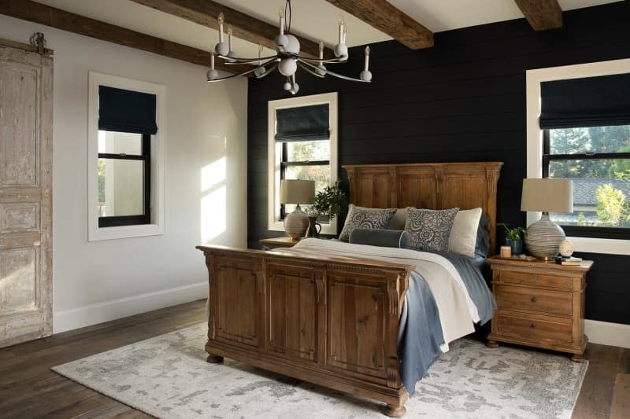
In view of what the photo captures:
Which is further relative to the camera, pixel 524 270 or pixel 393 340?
pixel 524 270

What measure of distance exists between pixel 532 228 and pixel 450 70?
1.82 m

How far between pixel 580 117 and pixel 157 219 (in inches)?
171

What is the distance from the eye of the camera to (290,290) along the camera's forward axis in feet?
11.3

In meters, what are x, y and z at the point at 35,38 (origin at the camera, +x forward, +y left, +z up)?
(4.45, 2.47, 1.52)

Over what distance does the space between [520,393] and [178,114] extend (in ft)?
14.7

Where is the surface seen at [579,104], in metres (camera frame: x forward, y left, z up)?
(4.41, -2.31, 0.92)

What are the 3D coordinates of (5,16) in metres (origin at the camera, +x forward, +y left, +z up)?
(4.27, 2.63, 1.64)

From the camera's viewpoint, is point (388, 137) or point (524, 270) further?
point (388, 137)

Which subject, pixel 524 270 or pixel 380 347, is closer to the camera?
pixel 380 347

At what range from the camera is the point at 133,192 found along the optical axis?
18.0ft

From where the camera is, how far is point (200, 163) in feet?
19.9

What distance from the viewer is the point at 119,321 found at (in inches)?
198

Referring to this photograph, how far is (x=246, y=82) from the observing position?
21.9ft

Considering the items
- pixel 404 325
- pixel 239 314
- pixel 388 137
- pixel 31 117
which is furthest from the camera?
pixel 388 137

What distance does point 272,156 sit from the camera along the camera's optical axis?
643cm

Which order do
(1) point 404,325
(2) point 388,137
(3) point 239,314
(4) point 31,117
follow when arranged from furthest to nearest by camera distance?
(2) point 388,137, (4) point 31,117, (3) point 239,314, (1) point 404,325

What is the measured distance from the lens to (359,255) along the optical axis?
3953mm

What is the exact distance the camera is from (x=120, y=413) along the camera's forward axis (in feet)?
9.82

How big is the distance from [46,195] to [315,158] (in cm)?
295

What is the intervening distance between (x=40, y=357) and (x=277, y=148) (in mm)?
3569

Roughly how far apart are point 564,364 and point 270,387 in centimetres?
227

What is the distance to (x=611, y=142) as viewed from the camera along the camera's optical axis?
4340 millimetres
